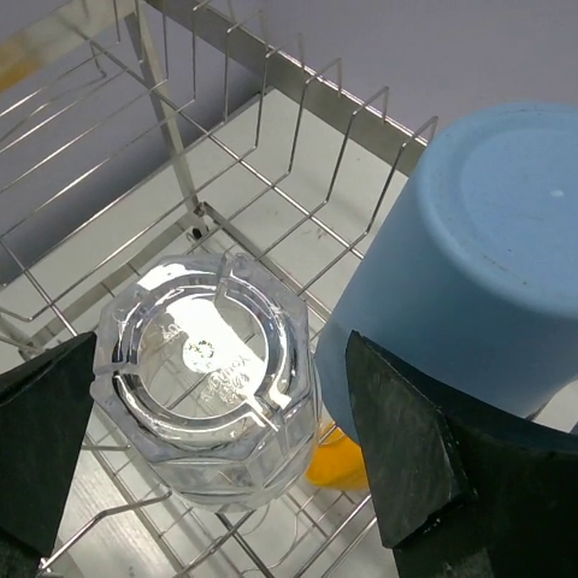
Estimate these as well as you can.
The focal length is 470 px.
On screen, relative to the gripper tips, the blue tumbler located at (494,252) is higher.
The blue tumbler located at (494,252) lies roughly 0.082 m from the fingertips.
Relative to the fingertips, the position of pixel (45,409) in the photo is lower.
